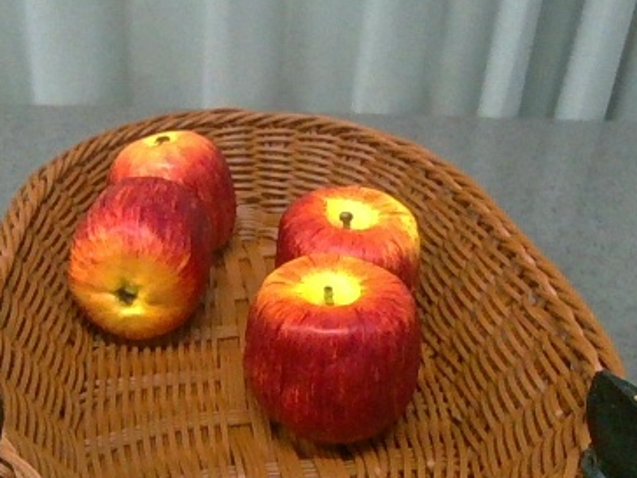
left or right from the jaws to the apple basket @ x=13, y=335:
left
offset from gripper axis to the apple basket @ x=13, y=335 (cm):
8.9 to the left, 9.9 down
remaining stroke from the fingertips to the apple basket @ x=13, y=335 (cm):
13.9
